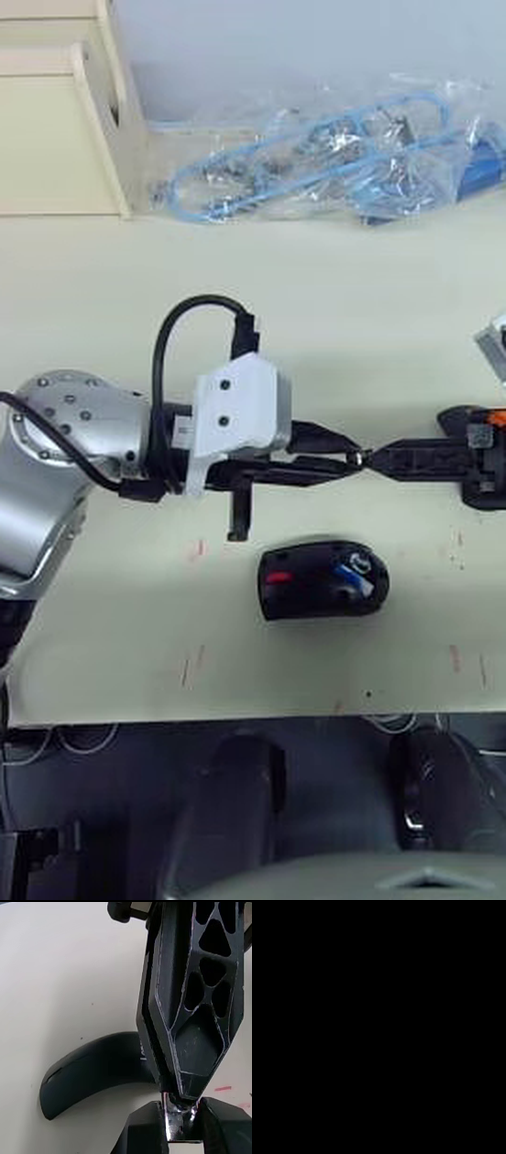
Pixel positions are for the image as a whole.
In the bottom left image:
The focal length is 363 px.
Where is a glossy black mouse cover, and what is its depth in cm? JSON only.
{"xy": [91, 1073], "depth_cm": 25.0}
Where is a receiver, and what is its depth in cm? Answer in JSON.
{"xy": [181, 1124], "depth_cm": 9.7}
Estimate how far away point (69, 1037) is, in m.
0.333
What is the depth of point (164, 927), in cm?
11.8
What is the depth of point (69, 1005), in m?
0.365
